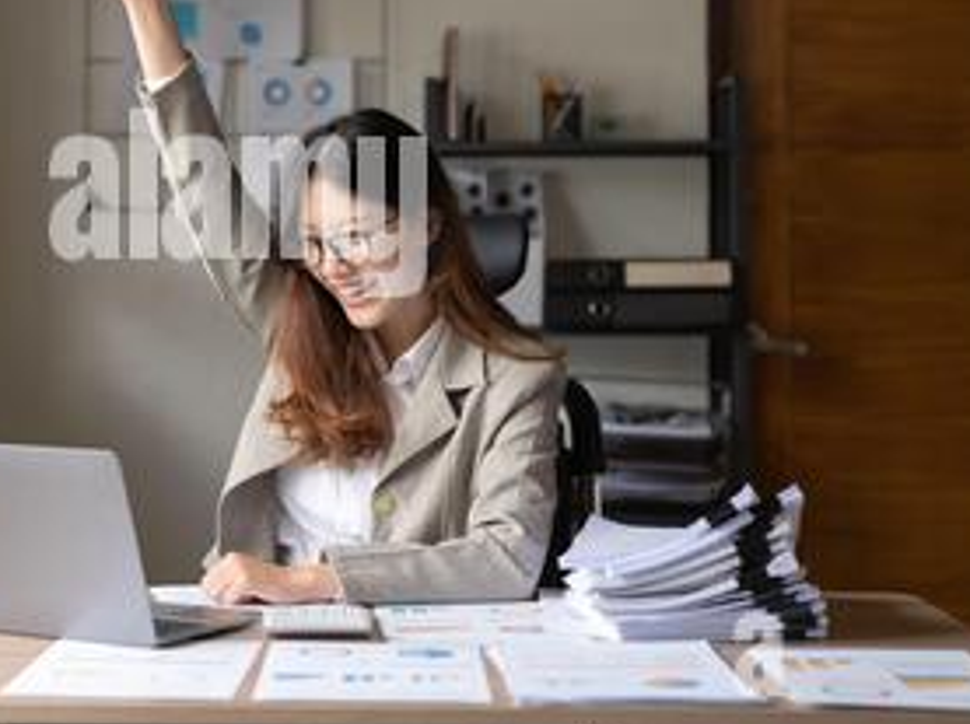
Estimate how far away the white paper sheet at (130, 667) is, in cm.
178.5
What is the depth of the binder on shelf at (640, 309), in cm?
361.1
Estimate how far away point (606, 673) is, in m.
1.78
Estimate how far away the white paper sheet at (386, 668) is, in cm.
177.5
